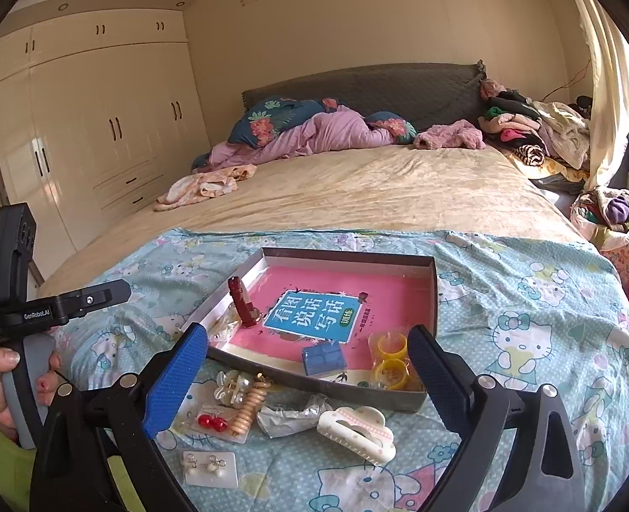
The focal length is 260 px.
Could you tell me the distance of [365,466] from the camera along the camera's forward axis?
171 millimetres

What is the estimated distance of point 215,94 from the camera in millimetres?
2343

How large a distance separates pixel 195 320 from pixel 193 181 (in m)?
1.032

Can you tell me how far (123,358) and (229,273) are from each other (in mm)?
252

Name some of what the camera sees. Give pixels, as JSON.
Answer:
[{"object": "tray", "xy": [431, 292]}]

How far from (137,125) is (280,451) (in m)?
2.709

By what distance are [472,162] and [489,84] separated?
106.3 centimetres

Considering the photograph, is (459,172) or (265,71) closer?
(459,172)

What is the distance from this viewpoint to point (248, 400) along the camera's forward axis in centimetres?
22.8

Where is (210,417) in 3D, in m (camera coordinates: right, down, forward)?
(-0.110, 0.172, 0.220)

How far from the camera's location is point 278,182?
1030 millimetres

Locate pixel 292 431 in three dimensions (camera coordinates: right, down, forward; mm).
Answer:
(-20, 168, 206)

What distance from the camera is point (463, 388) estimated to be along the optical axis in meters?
0.065

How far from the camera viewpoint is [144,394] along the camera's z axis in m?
0.061

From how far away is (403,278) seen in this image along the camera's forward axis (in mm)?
380

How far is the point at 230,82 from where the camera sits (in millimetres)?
2212

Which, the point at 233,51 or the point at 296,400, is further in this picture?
the point at 233,51
